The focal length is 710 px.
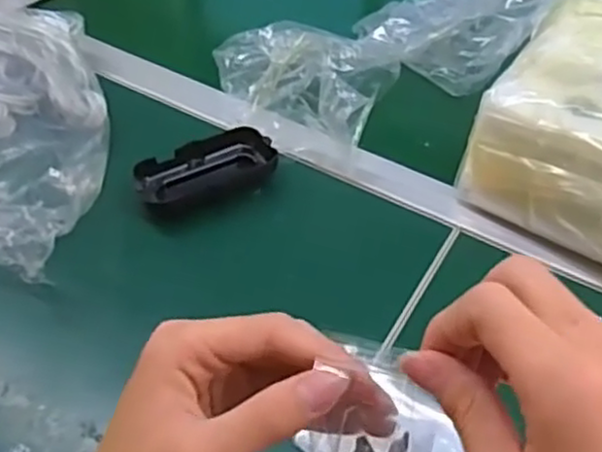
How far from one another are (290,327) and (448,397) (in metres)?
0.072

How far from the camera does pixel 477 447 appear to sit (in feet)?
0.728

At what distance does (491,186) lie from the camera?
536mm

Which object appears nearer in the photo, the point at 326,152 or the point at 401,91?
the point at 326,152

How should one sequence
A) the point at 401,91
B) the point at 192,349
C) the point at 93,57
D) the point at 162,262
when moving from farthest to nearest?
1. the point at 401,91
2. the point at 93,57
3. the point at 162,262
4. the point at 192,349

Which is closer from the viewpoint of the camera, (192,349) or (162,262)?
(192,349)

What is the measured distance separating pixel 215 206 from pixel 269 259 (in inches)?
2.41

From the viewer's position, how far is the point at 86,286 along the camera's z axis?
53.2cm

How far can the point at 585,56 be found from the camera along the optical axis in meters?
0.515

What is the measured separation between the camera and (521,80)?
508mm

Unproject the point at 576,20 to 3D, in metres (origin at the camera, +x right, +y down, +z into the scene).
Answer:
(0.227, -0.169, 0.556)

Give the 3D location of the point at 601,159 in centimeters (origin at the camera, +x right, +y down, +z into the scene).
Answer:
(20.8, -4.6, 47.0)

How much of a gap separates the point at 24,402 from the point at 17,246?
0.107 metres

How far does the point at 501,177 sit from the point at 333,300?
160mm

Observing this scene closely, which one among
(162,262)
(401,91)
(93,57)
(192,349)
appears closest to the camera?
(192,349)

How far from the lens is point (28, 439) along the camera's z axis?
0.444 m

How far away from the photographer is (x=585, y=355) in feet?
0.651

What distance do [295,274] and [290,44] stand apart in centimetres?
21.1

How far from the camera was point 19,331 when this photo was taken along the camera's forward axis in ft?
1.635

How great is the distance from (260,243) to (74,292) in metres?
0.138

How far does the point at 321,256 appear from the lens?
21.61 inches

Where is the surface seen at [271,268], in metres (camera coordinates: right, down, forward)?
(-0.022, 0.032, 0.546)
